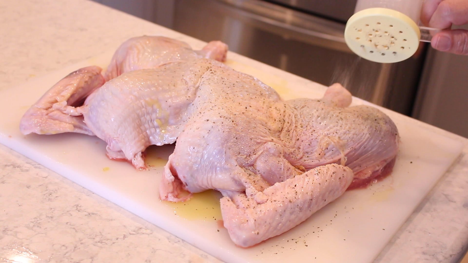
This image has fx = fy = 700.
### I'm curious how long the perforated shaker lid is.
74 mm

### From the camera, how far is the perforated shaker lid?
698 mm

